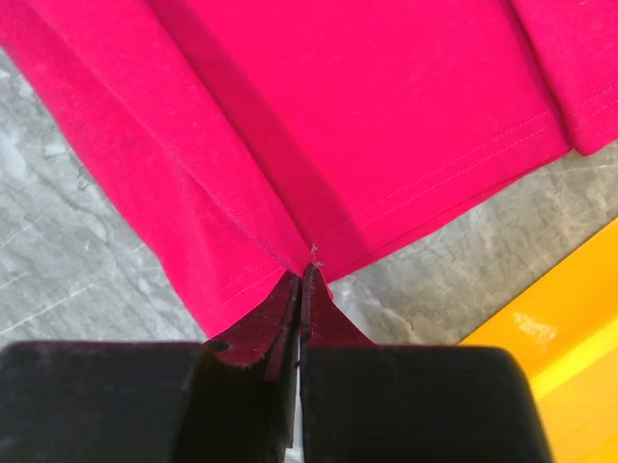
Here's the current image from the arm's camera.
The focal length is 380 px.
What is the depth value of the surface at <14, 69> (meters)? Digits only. 0.173
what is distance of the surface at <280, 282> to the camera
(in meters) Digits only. 0.127
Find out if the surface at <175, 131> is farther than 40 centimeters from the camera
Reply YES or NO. NO
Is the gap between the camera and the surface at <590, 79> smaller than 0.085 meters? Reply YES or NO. NO
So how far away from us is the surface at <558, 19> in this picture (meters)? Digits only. 0.159
